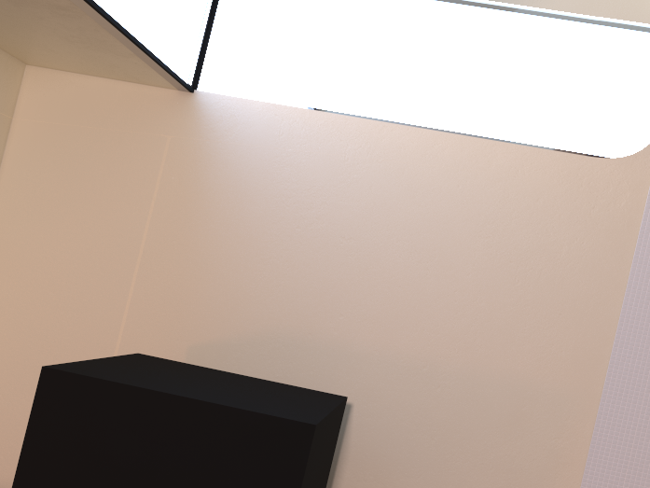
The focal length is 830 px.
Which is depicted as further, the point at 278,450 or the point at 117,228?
the point at 117,228

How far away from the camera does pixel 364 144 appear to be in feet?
11.9

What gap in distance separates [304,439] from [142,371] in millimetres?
713

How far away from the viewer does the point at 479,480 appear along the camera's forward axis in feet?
11.2

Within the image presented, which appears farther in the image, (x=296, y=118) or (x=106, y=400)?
(x=296, y=118)

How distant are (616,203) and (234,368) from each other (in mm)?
1774

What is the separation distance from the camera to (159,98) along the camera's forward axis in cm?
378

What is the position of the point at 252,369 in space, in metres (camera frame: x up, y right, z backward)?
(-0.55, -0.32, -3.59)

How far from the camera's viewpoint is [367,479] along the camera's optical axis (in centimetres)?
349

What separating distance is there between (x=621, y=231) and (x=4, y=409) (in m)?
2.81

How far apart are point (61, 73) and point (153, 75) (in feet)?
1.87

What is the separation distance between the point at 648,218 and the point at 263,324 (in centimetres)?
169

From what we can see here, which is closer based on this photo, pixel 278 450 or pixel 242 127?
pixel 278 450

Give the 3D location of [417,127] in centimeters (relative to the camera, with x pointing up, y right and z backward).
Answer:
(51, 40, -361)

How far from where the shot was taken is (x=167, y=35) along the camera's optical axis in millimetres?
3471

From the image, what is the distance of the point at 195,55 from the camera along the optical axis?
3766 mm

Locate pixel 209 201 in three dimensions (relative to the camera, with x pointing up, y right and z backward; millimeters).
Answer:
(188, -510, -3685)

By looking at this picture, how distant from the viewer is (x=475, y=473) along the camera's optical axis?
3.43 metres

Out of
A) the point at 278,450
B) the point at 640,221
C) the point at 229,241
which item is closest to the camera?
the point at 278,450

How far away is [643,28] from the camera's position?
3.53 m

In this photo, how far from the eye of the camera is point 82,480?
2.51 metres

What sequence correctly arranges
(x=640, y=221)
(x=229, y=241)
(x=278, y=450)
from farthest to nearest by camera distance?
(x=229, y=241)
(x=640, y=221)
(x=278, y=450)

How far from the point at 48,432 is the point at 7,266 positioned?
1.46 metres
